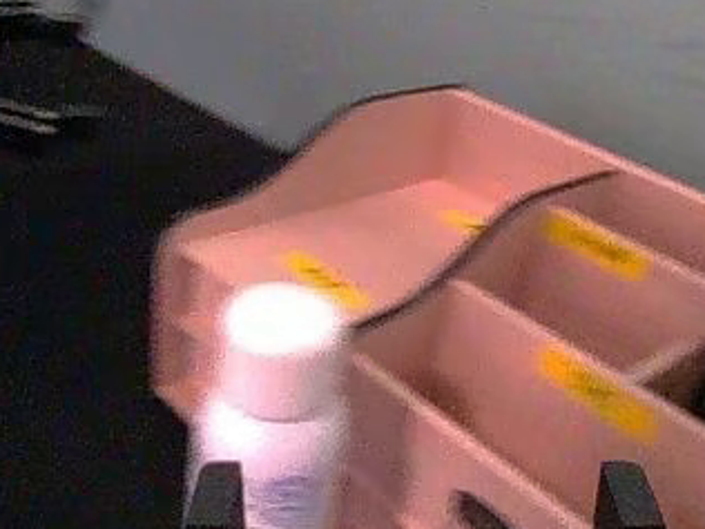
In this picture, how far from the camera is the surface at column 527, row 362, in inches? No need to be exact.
13
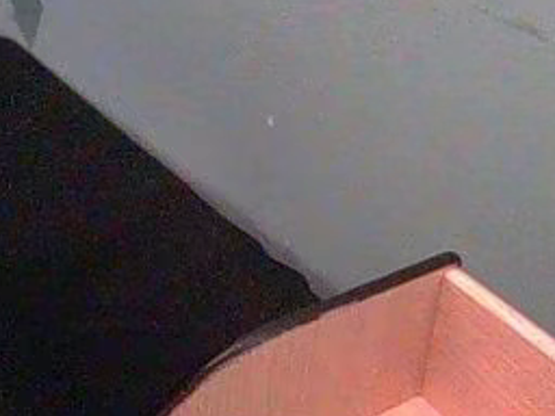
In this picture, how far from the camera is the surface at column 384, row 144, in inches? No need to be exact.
16
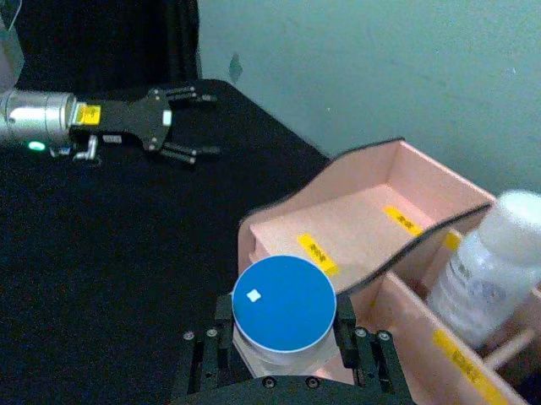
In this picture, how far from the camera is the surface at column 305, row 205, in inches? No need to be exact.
13
